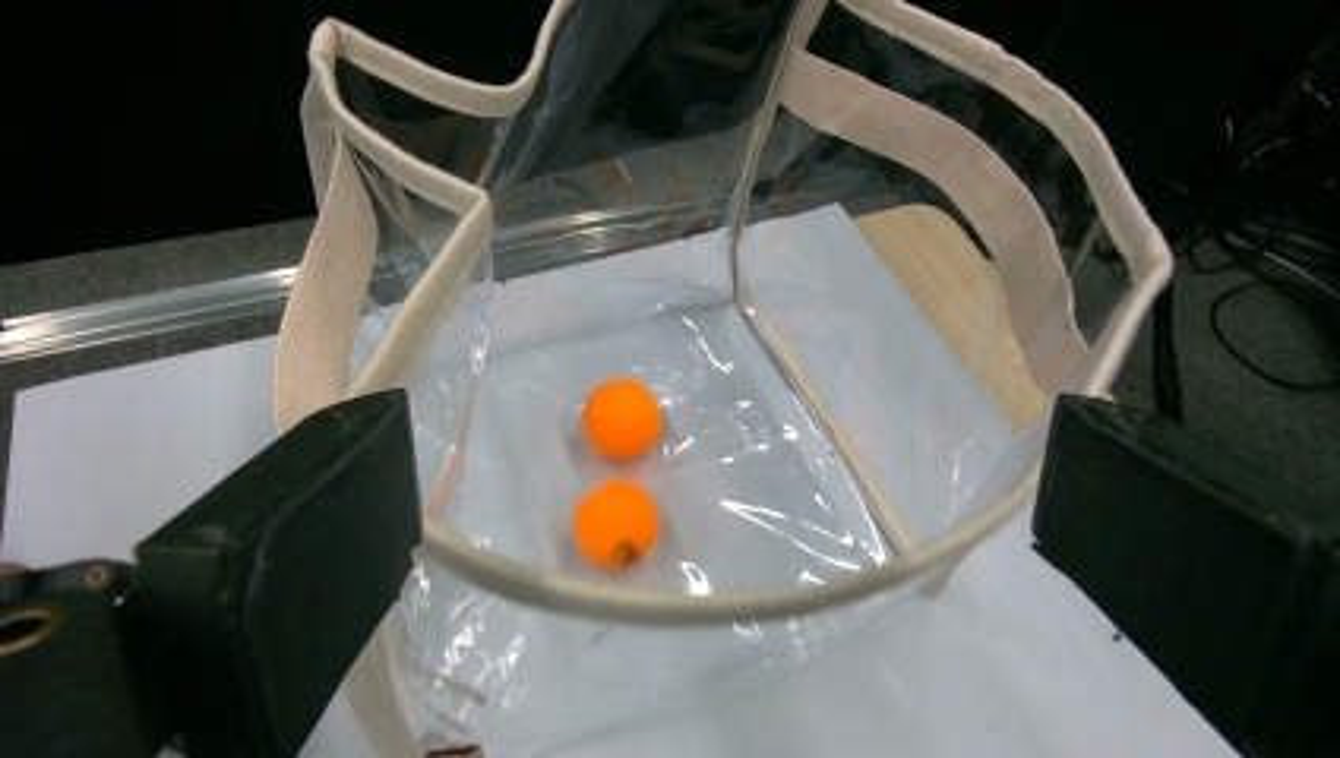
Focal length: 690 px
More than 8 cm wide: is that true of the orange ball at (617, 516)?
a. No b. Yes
a. No
